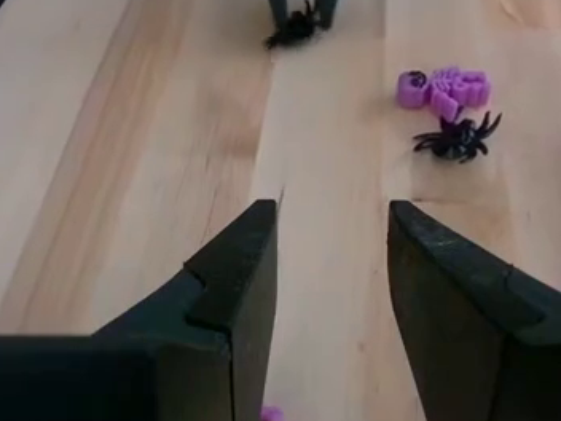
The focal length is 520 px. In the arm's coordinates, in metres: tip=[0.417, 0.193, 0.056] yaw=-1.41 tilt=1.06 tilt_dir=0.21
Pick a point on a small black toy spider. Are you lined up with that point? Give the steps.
Small black toy spider: at (453, 144)
Spot straight below the gripper: (346, 331)
Gap right in the picture ≈ 0.043 m
Gap up in the picture ≈ 0.064 m
Picture right, in the arm's axes = (cos(yaw), sin(yaw)) = (cos(-1.41), sin(-1.41)) = (0.160, -0.987)
Picture up, in the arm's axes = (-sin(yaw), cos(yaw)) = (0.987, 0.160)
Move = gap right * picture right + gap up * picture up = 0.043 * (0.160, -0.987) + 0.064 * (0.987, 0.160) = (0.070, -0.032) m
New position = tip + move = (0.417, 0.193) + (0.070, -0.032) = (0.487, 0.161) m
Distance to move = sqrt(0.070^2 + (-0.032)^2) = 0.077 m
Lined up (within 0.02 m)? 0.077 >= 0.02, so no
